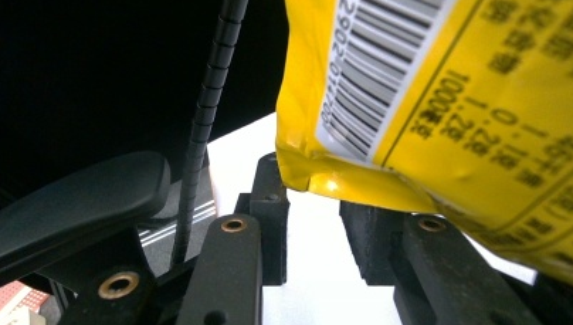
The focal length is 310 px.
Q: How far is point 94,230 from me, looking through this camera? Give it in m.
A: Close to 0.25m.
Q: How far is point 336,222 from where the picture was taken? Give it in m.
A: The camera is 0.25m from point 336,222.
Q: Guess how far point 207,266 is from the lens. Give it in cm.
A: 6cm.
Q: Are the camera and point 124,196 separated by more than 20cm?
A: yes
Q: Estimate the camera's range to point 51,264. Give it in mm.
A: Somewhere near 274mm.
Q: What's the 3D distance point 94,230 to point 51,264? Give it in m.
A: Straight line: 0.07m.
